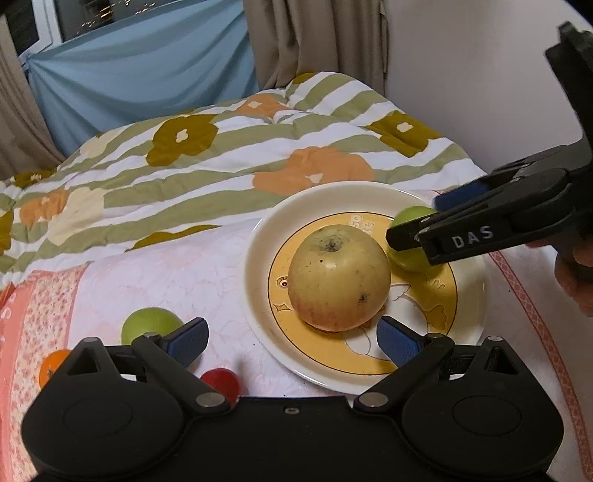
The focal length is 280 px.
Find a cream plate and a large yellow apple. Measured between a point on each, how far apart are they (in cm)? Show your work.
Cream plate: at (445, 298), depth ≈ 20.4 cm
Large yellow apple: at (338, 271), depth ≈ 16.4 cm
Gap across the image ≈ 10.4 cm
Depth gap = 20.4 − 16.4 = 4.0 cm
Straight-line distance = √(gap across the image² + depth gap²) = √(10.4² + 4.0²) = 11.1 cm
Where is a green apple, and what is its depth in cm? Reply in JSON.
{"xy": [159, 320], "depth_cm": 17.3}
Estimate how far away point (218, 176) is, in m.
0.657
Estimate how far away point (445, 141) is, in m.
0.624
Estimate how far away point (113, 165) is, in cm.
76.4
